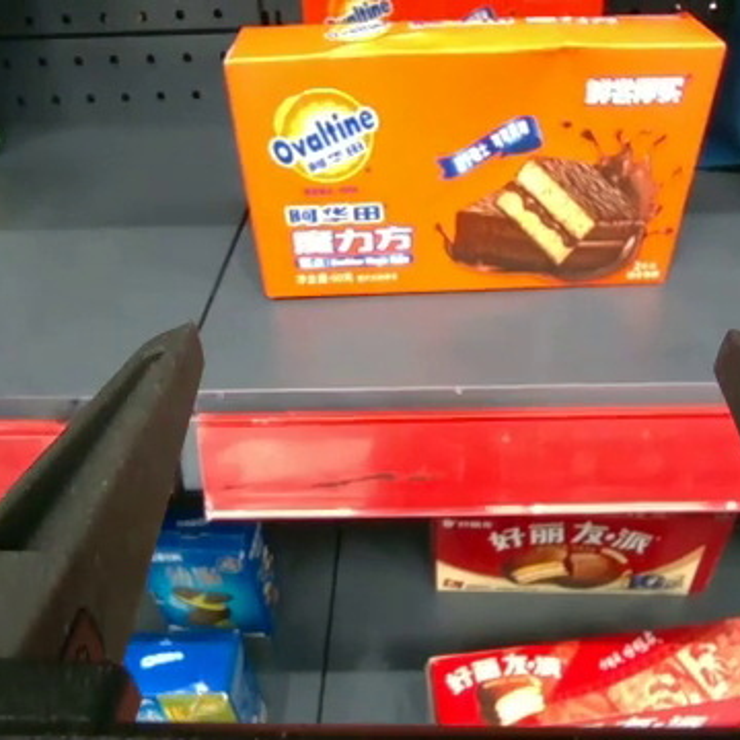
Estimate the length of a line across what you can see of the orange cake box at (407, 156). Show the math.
Physical size ≈ 17.8 cm
Endpoints: (242, 163), (700, 146)
Size in pixels = √((700 − 242)² + (163 − 146)²) = 458 px
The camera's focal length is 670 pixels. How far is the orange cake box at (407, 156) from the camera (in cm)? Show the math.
Depth = focal length × physical size ÷ size in pixels = 670 × 17.8 ÷ 458 = 26.0 cm
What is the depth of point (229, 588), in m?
0.57
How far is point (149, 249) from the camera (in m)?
0.34
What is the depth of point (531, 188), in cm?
26.8
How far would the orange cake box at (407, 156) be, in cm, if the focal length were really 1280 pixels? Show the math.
Depth = focal length × physical size ÷ size in pixels = 1280 × 17.8 ÷ 458 = 49.7 cm
